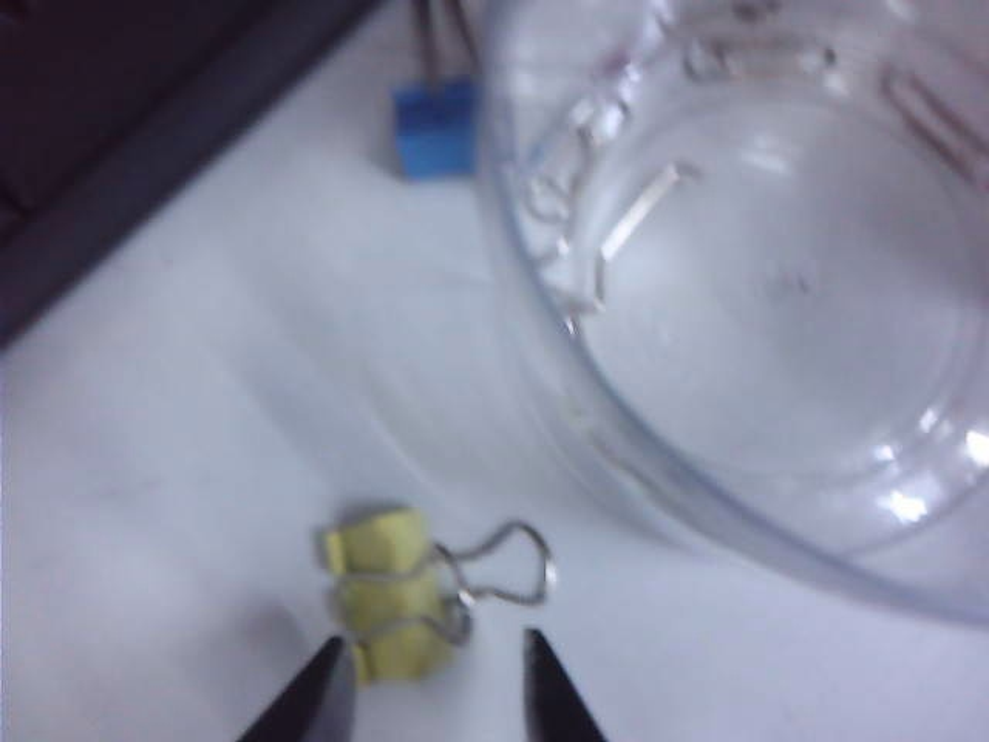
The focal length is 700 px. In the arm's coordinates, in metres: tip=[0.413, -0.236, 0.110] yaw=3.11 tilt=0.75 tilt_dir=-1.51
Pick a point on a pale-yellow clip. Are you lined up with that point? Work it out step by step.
Pale-yellow clip: pixel (390, 597)
Where the gripper would land, going straight down: (468, 628)
Gap right in the image ~ -0.013 m
Gap up in the image ~ 0.005 m
Image right, in the arm's axes = (cos(yaw), sin(yaw)) = (cos(3.11), sin(3.11)) = (-1.000, 0.032)
Image up, in the arm's axes = (-sin(yaw), cos(yaw)) = (-0.032, -1.000)
Move = gap right * image right + gap up * image up = -0.013 * (-1.000, 0.032) + 0.005 * (-0.032, -1.000) = (0.013, -0.005) m
New position = tip + move = (0.413, -0.236) + (0.013, -0.005) = (0.426, -0.241) m
Length of the move = sqrt(0.013**2 + (-0.005)**2) = 0.014 m
Lined up (within 0.02 m)? 0.014 < 0.02, so yes
